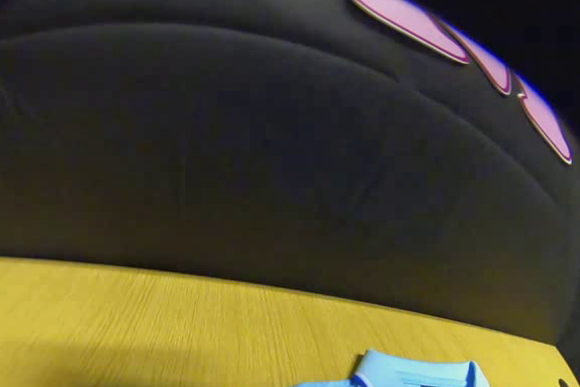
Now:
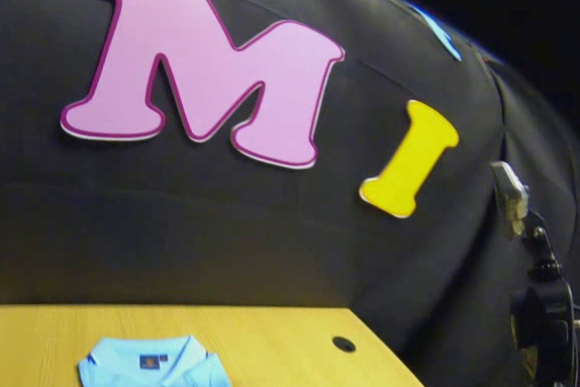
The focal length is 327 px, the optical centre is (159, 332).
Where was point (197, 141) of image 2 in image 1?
out of view
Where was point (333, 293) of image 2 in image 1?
[558, 327]
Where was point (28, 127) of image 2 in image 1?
out of view
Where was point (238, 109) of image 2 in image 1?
out of view
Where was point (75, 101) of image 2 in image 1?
out of view
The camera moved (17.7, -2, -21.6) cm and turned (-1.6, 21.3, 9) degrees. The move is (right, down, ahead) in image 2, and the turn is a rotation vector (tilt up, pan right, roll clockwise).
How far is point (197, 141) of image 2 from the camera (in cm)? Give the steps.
Same point in image 1: out of view, so can't triangulate
Estimated depth ~ 33.0 cm
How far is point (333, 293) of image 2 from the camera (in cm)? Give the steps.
Same point in image 1: (558, 327)
Lens distortion: too large to triangulate
Estimated depth ~ 62.4 cm
